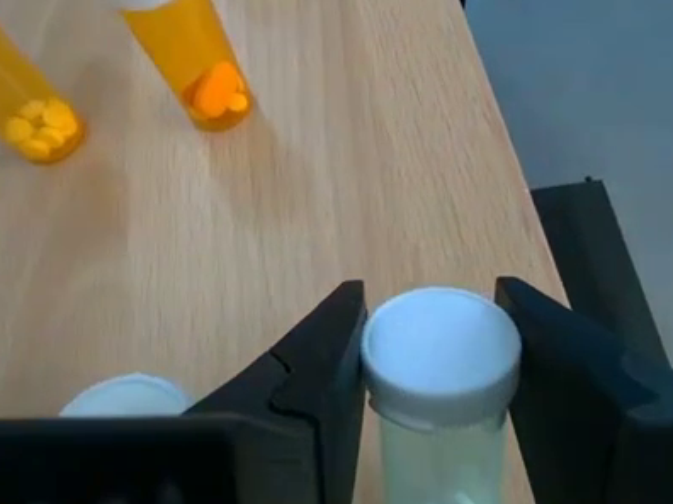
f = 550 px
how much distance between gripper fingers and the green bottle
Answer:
2.5 centimetres.
